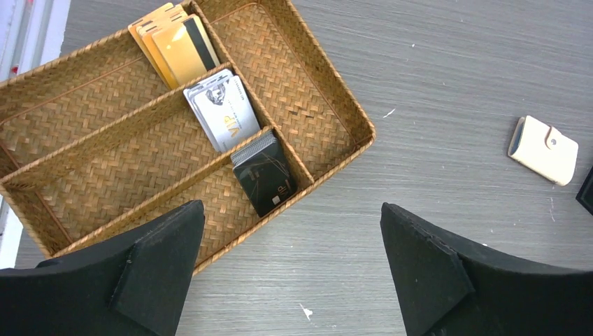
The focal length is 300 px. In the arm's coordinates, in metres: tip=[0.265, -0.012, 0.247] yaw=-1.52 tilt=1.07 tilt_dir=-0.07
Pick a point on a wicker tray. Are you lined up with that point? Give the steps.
Wicker tray: at (350, 98)
Spot straight below the gripper: (251, 218)
Gap right in the image ≈ 0.109 m
Gap up in the image ≈ 0.143 m
Image right, in the arm's axes = (cos(yaw), sin(yaw)) = (cos(-1.52), sin(-1.52)) = (0.051, -0.999)
Image up, in the arm's axes = (-sin(yaw), cos(yaw)) = (0.999, 0.051)
Move = gap right * image right + gap up * image up = 0.109 * (0.051, -0.999) + 0.143 * (0.999, 0.051) = (0.148, -0.102) m
Goal = tip + move = (0.265, -0.012) + (0.148, -0.102) = (0.413, -0.114) m
Distance to move = sqrt(0.148^2 + (-0.102)^2) = 0.180 m
Lined up (within 0.02 m)? 0.180 >= 0.02, so no
